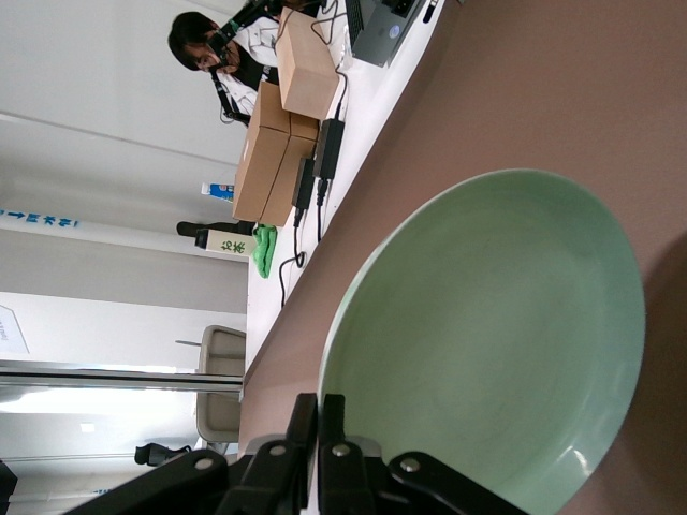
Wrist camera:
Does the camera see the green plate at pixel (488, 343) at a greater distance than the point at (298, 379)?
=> no
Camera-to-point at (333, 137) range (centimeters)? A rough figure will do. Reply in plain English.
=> It's roughly 76 cm from the lens.
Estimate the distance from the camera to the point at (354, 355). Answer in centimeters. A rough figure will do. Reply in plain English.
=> 16 cm or so.
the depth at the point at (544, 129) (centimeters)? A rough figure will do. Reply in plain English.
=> 30 cm, roughly.
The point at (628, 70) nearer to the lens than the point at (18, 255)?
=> yes
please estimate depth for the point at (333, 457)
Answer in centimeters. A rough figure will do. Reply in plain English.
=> It's 11 cm away.
